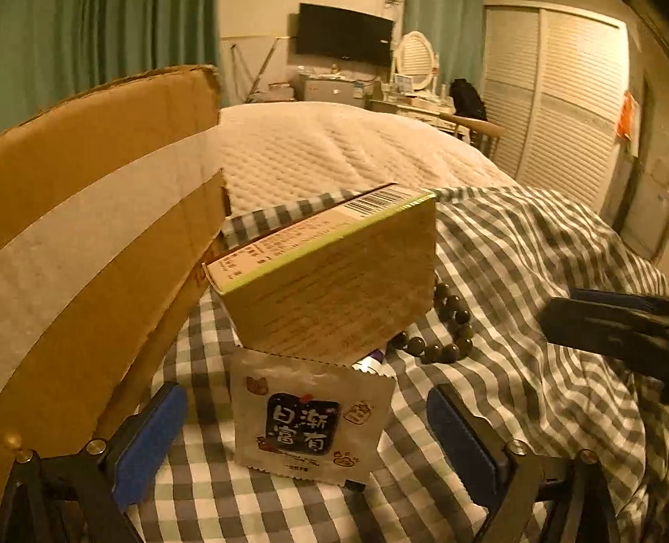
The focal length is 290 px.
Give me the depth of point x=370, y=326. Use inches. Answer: 5.6
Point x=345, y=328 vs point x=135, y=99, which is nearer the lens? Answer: point x=135, y=99
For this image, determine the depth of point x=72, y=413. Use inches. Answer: 2.4
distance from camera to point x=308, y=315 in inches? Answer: 4.5
